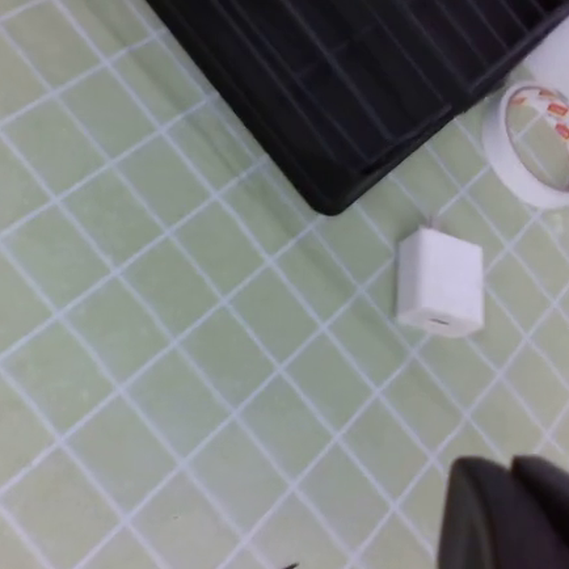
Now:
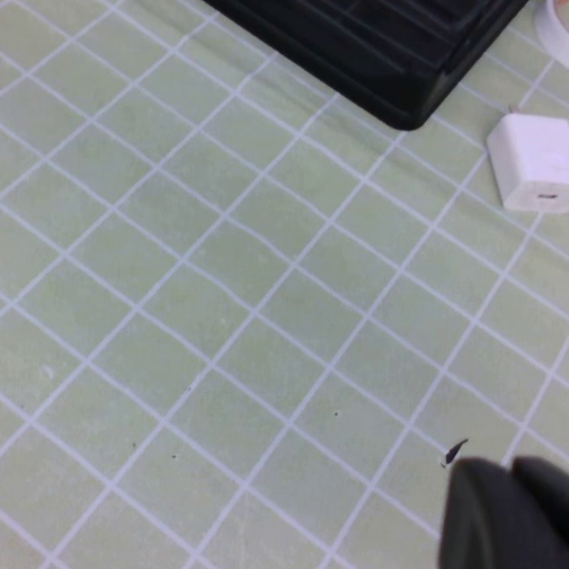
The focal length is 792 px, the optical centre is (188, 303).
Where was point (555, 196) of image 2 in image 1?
[447, 323]
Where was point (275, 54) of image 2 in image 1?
[215, 95]
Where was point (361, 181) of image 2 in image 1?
[265, 262]
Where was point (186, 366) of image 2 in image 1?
[32, 439]
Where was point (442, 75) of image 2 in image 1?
[371, 174]
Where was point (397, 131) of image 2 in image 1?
[316, 214]
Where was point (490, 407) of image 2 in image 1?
[328, 532]
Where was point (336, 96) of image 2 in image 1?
[265, 159]
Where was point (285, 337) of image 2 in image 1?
[145, 423]
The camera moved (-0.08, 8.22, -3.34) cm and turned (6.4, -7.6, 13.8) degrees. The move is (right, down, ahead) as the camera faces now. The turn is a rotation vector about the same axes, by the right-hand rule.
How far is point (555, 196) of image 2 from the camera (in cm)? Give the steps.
Match in image 1: (447, 323)
Lens distortion: small
Without the rotation = (447, 323) rotated by (-6.4, 7.6, -13.8) degrees = (578, 335)
Disparity in y = 335 − 196 = 139 px
Pixels from centre = 335 − 303 = 32 px
Depth = (focal length × move down − pixels from centre × move ahead) ÷ disparity = (792 × 8.22 − 32 × (-3.34)) ÷ 139 = (6510.24 − (-106.88)) ÷ 139 = 6617.12 ÷ 139 = 47.6 cm
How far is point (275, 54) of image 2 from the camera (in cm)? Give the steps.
Match in image 1: (215, 95)
Lens distortion: small
Without the rotation = (215, 95) rotated by (-6.4, 7.6, -13.8) degrees = (279, 172)
Disparity in y = 172 − 54 = 118 px
Pixels from centre = 172 − 303 = -131 px
Depth = (focal length × move down − pixels from centre × move ahead) ÷ disparity = (792 × 8.22 − (-131) × (-3.34)) ÷ 118 = (6510.24 − 437.54) ÷ 118 = 6072.7 ÷ 118 = 51.5 cm
